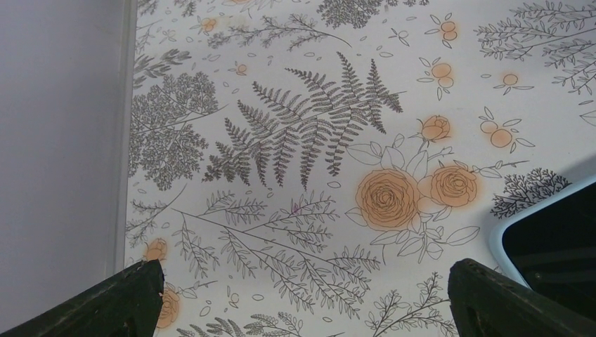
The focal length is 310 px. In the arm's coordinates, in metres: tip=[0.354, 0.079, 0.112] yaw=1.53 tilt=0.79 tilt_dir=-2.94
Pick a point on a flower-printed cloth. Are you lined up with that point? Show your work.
Flower-printed cloth: at (354, 126)
Spot straight below the gripper: (345, 274)
Offset right in the picture ≈ 0.013 m
Offset up in the picture ≈ 0.099 m
Picture right, in the arm's axes = (cos(yaw), sin(yaw)) = (cos(1.53), sin(1.53)) = (0.041, 0.999)
Picture up, in the arm's axes = (-sin(yaw), cos(yaw)) = (-0.999, 0.041)
Move = offset right * picture right + offset up * picture up = 0.013 * (0.041, 0.999) + 0.099 * (-0.999, 0.041) = (-0.098, 0.017) m
New position = tip + move = (0.354, 0.079) + (-0.098, 0.017) = (0.256, 0.096) m
Length of the move = sqrt((-0.098)^2 + 0.017^2) = 0.099 m
Lined up (within 0.02 m)? 0.099 >= 0.02, so no
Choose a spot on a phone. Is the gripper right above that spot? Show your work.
Phone: at (542, 243)
Spot straight below the gripper: (345, 274)
Offset right in the picture ≈ 0.107 m
Offset up in the picture ≈ 0.014 m
Picture right, in the arm's axes = (cos(yaw), sin(yaw)) = (cos(1.53), sin(1.53)) = (0.041, 0.999)
Picture up, in the arm's axes = (-sin(yaw), cos(yaw)) = (-0.999, 0.041)
Move = offset right * picture right + offset up * picture up = 0.107 * (0.041, 0.999) + 0.014 * (-0.999, 0.041) = (-0.010, 0.107) m
New position = tip + move = (0.354, 0.079) + (-0.010, 0.107) = (0.344, 0.186) m
Length of the move = sqrt((-0.010)^2 + 0.107^2) = 0.107 m
Lined up (within 0.02 m)? 0.107 >= 0.02, so no
